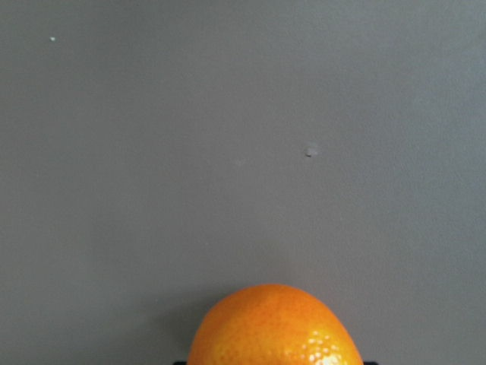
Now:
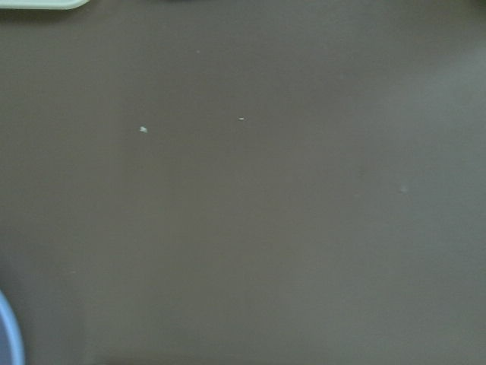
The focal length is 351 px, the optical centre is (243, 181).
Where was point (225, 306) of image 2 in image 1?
[28, 339]
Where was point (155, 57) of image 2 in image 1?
out of view
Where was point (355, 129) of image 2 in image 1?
[227, 54]
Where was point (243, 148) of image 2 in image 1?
[52, 87]
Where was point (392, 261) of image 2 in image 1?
[286, 269]
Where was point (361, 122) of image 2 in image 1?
[236, 43]
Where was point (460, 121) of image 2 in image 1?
[396, 38]
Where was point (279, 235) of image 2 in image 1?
[108, 227]
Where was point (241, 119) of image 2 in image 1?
[50, 40]
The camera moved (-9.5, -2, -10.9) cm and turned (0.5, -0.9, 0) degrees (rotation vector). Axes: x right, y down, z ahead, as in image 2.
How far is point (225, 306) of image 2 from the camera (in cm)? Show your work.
Match in image 1: (28, 339)
Lens distortion: small
With the camera's turn undone = (28, 339) rotated by (-0.5, 0.9, 0) degrees = (35, 341)
Parallax in x = 35 - 225 = -190 px
Pixels from centre = 35 - 243 = -208 px
Depth = (focal length * move right - pixels from centre * move ahead) / parallax = (351 * (-9.5) - (-208) * (-10.9)) / (-190) = (-3334.5 - 2267.2) / (-190) = -5601.7 / (-190) = 29.5 cm
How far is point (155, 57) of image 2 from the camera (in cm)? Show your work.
Match in image 1: out of view, so can't triangulate
Depth ~ 29.7 cm
